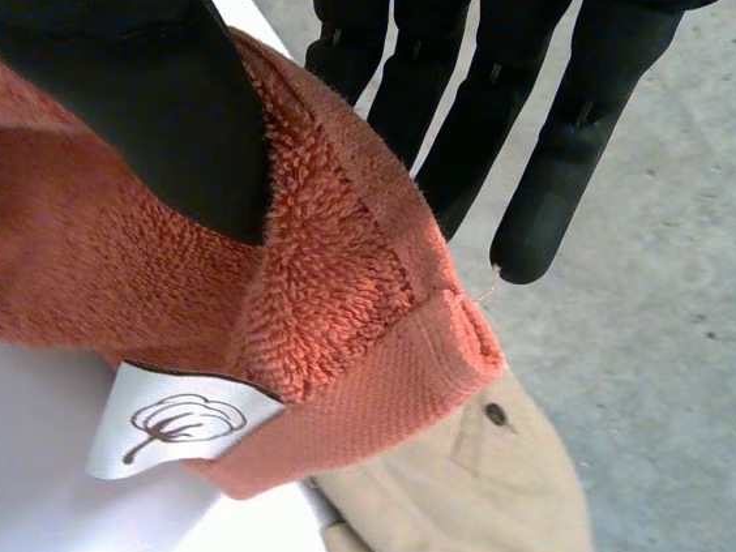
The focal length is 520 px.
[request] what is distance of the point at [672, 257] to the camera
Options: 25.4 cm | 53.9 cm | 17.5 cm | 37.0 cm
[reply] 53.9 cm
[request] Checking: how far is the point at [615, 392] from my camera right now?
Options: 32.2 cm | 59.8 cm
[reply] 59.8 cm
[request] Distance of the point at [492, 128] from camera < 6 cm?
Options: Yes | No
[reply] No
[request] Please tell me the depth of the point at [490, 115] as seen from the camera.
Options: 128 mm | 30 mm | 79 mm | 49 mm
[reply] 128 mm
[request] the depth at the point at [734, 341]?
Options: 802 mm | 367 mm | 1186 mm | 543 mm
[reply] 543 mm
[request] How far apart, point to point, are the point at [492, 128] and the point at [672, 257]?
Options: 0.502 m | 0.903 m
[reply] 0.502 m
